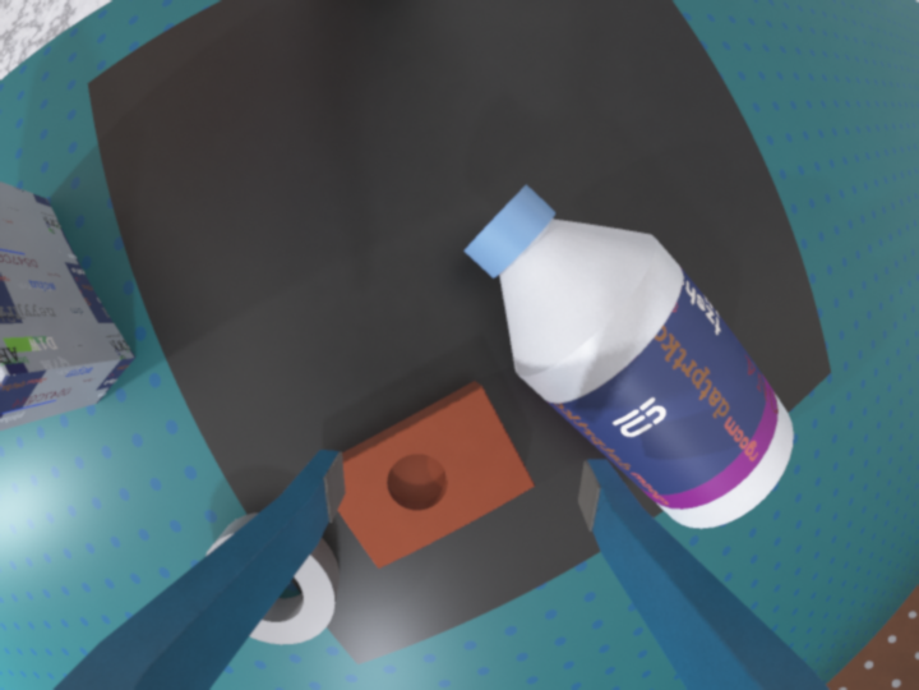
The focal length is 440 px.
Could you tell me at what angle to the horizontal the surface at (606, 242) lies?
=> 47°
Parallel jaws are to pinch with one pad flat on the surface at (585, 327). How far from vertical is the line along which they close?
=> 45°
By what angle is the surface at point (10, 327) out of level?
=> 90°
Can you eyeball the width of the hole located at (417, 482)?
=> 0.9 inches
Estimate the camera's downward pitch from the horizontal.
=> 82°
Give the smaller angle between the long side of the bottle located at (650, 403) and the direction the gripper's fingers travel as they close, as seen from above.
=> 40°
